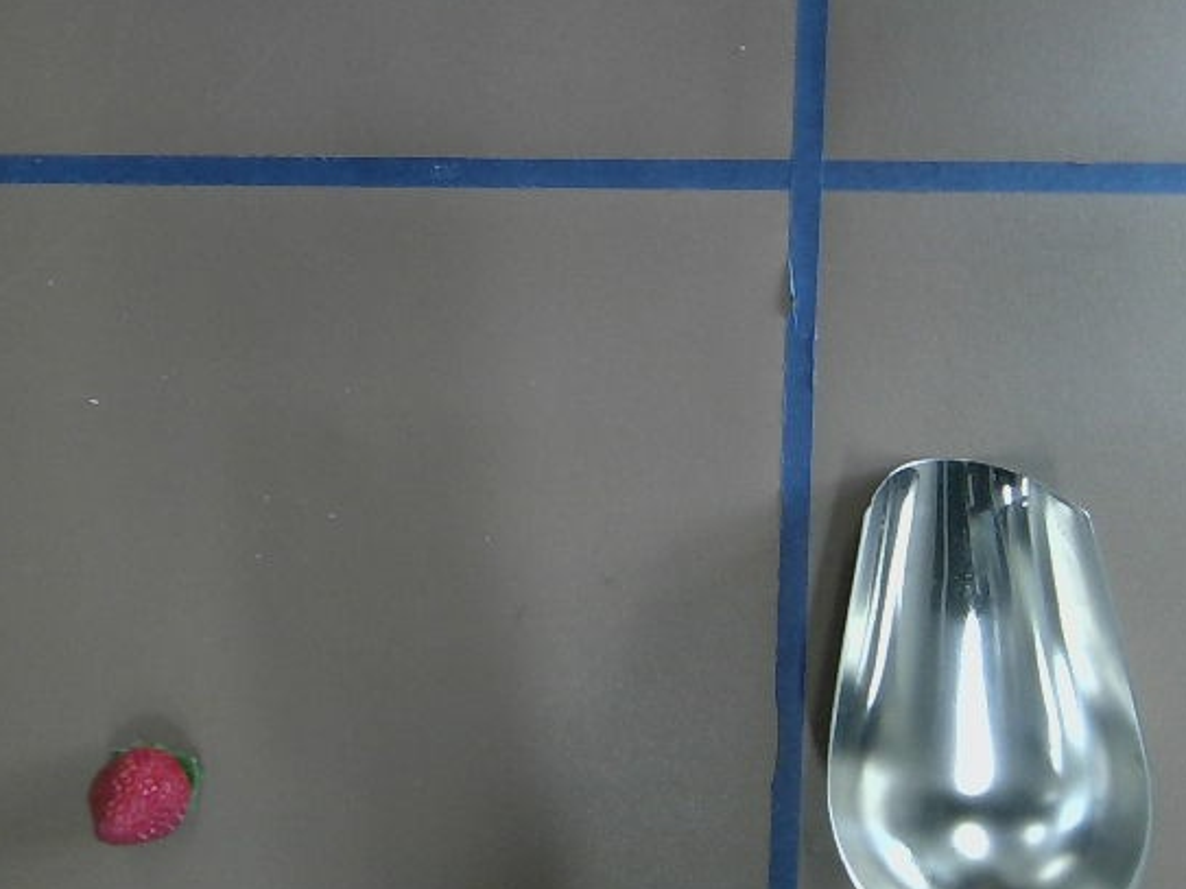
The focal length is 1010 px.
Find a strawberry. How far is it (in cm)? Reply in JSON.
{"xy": [145, 789], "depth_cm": 33.1}
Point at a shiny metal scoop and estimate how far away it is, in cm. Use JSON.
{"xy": [988, 778], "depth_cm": 32.4}
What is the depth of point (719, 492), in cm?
34.1
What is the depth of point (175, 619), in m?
0.35
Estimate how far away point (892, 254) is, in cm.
33.4
